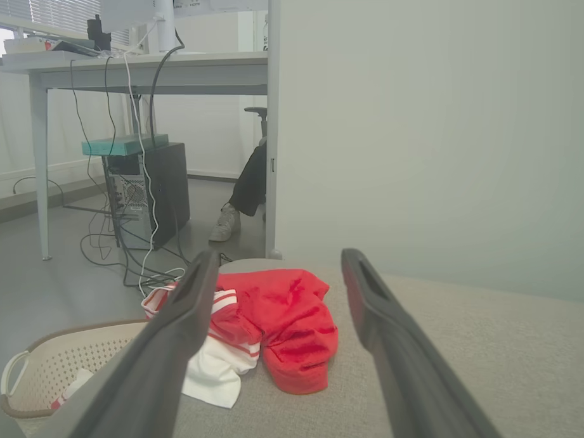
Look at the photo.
| more distant: the spot at [227, 334] or the spot at [506, 115] | The spot at [506, 115] |
| farther from viewpoint the spot at [80, 63] vs the spot at [281, 51] | The spot at [80, 63] |
| sensor-to-spot at [264, 333] distance | 30.2 cm |
| the spot at [24, 17] z-depth | 200.3 cm |
| measured depth of the spot at [400, 197] | 77.1 cm |
| d(the spot at [24, 17], the spot at [281, 51]) | 235.4 cm |
